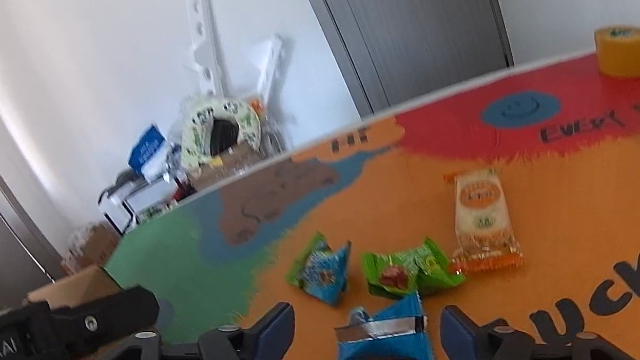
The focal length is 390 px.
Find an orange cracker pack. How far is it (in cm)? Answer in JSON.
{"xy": [483, 215], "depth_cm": 25.4}
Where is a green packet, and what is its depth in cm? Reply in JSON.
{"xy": [409, 274], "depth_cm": 23.8}
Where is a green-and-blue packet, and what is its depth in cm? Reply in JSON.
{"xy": [323, 269], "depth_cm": 27.8}
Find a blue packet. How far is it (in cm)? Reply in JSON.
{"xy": [386, 336], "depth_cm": 20.6}
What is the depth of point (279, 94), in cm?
183.5
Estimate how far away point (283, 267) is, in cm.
33.5
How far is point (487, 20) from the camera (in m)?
1.681
